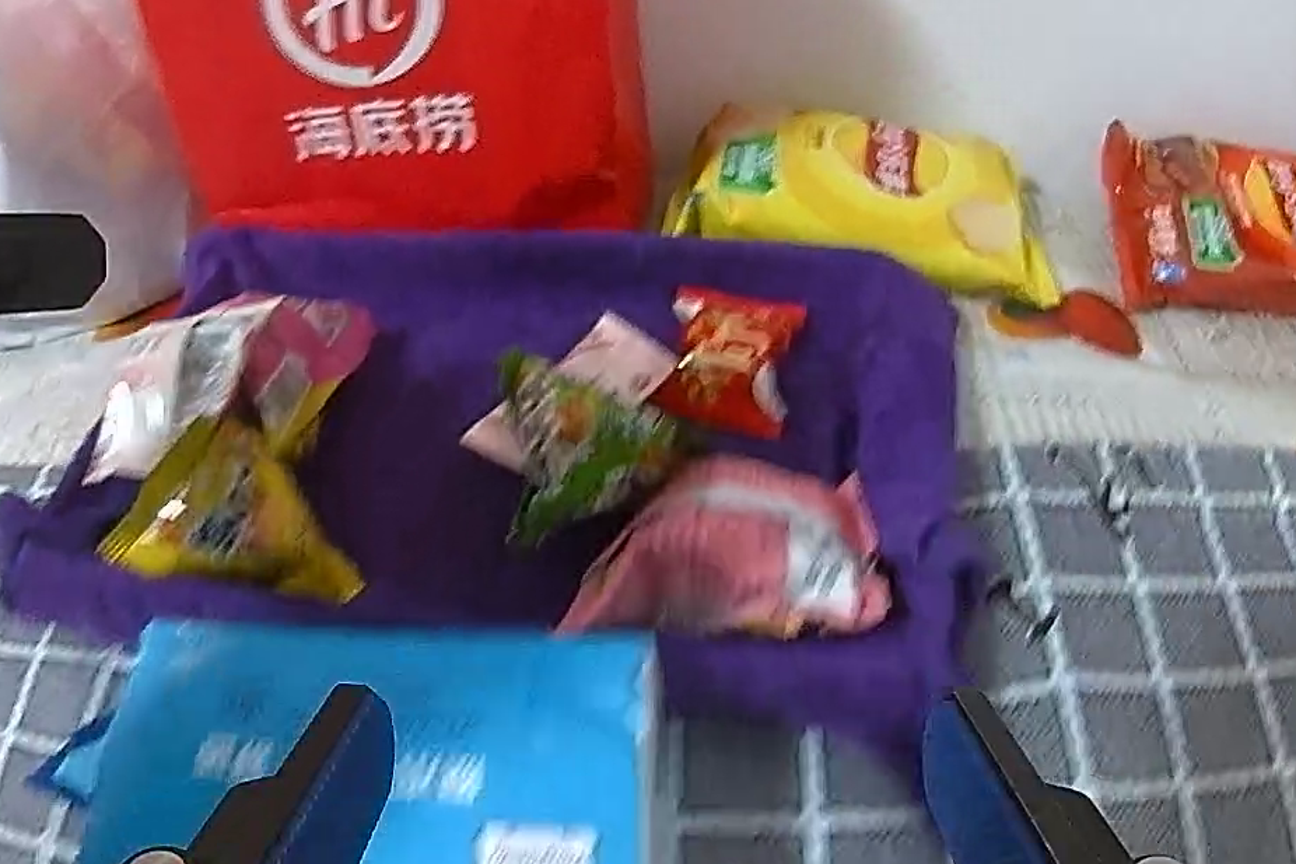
Does sliding the yellow chip bag at (818, 175) across to the pink packet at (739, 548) bring it closer to the camera or take it farther from the camera?
A) closer B) farther

A) closer

Vertically in the image, from the purple felt basket at (389, 478) to the yellow chip bag at (818, 175): up or down?
A) down B) up

B) up

From the camera's view, to reach the purple felt basket at (389, 478), which way must the yellow chip bag at (818, 175) travel horizontally?
A) right B) left

B) left

Is the pink packet narrow enough for the jaws at an opening of 2 cm?
A) No B) Yes

A) No

Pick farther or closer: relative to the camera, which way must the pink packet move to reach the orange chip bag at (1214, 226)?
A) farther B) closer

A) farther

